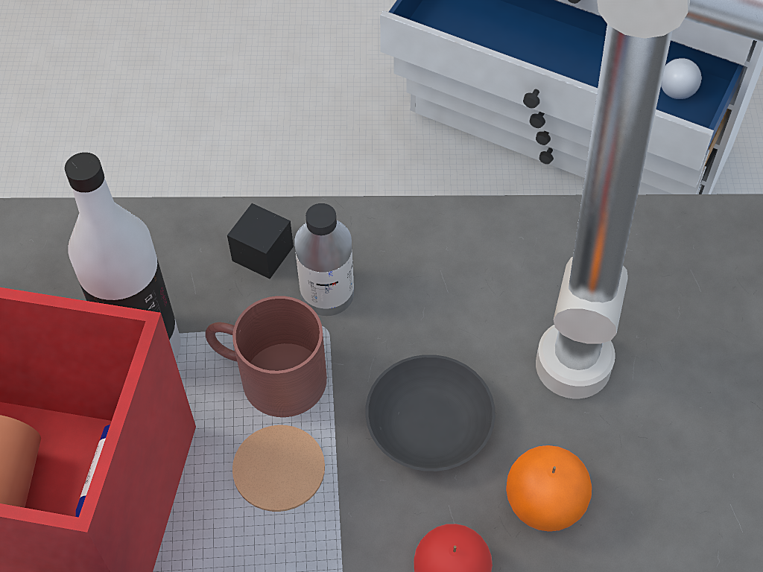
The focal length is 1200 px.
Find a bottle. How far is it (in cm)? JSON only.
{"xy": [325, 261], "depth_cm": 119.2}
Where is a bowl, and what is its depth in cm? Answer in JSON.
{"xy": [430, 412], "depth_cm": 120.9}
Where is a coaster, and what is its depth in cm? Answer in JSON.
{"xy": [279, 468], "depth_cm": 117.6}
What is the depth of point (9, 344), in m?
1.103
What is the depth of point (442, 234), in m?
1.333
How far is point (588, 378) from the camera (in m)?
1.194
